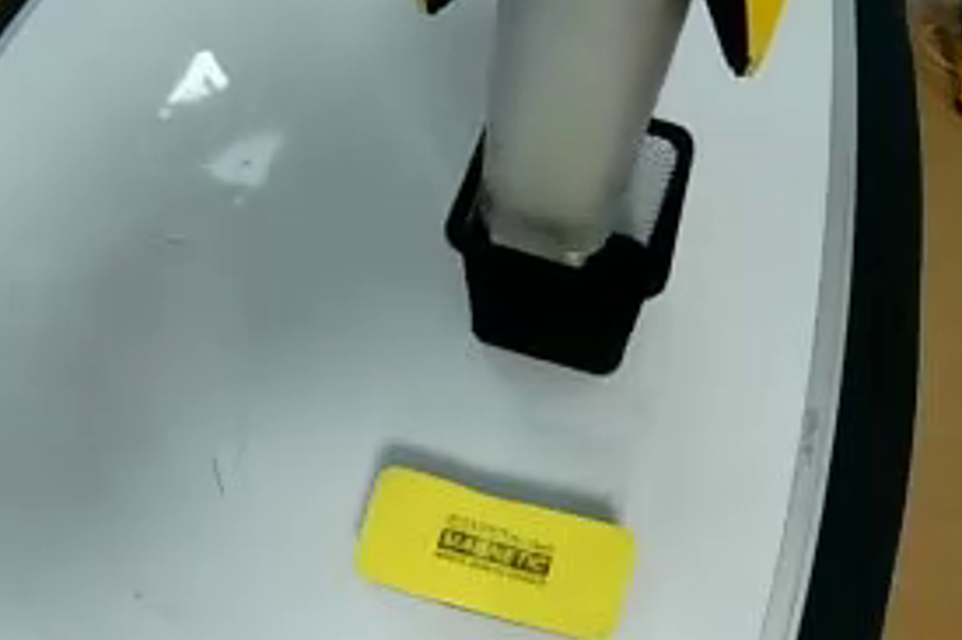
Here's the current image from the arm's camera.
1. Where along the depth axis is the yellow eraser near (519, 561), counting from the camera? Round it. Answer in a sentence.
The yellow eraser near (519, 561) has a depth from the camera of 0.28 meters.
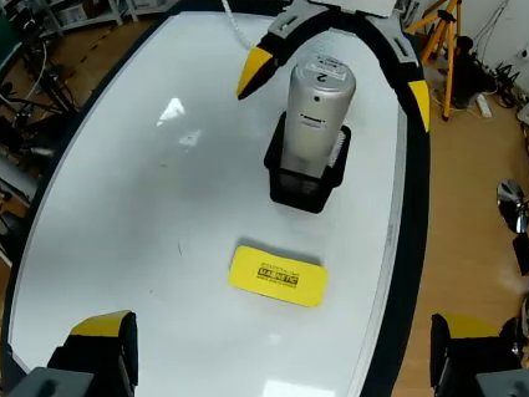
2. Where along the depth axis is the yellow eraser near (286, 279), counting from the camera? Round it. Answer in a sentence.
The yellow eraser near (286, 279) has a depth from the camera of 0.28 meters.
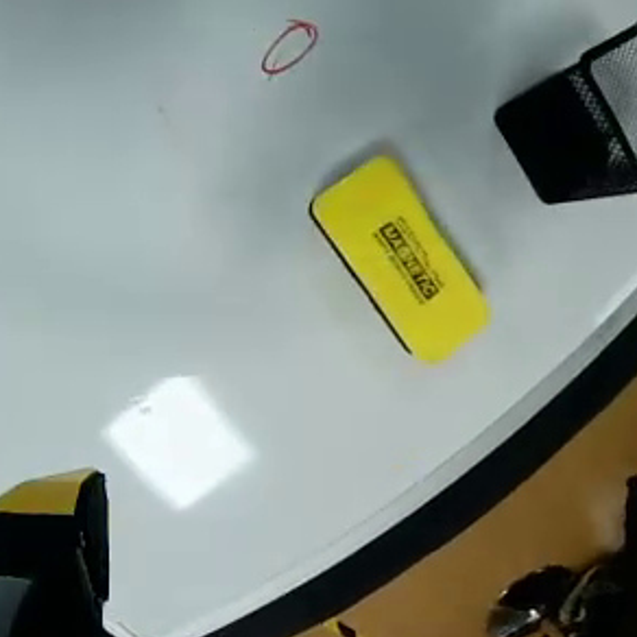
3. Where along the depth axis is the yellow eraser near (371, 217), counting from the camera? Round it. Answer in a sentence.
The yellow eraser near (371, 217) has a depth from the camera of 0.23 meters.
